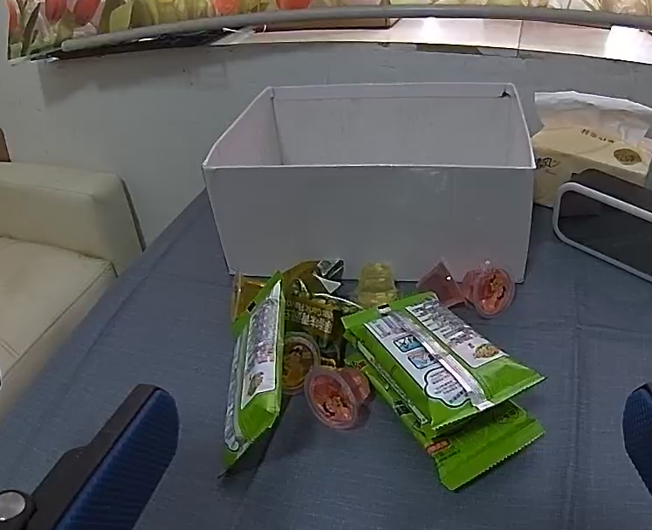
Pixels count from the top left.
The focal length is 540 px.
(1) How far away from the viewer does pixel (582, 428) sit? I need it in m. Digits only.
Solution: 0.337
(2) need distance pixel (582, 428) to pixel (412, 105)
I need it in m. Digits only.
Solution: 0.403
(3) Depth to pixel (339, 191), please. I need it in m. Digits only.
Solution: 0.446
(4) From the camera, how far is pixel (573, 145)? I need it in m. Digits only.
Solution: 0.507
(5) Is the distance from the camera to pixel (489, 13) greater than the distance to pixel (440, 266)?
Solution: yes
(6) Say how much deeper pixel (412, 105) sits than pixel (274, 389). I need it in m. Digits only.
Solution: 0.260
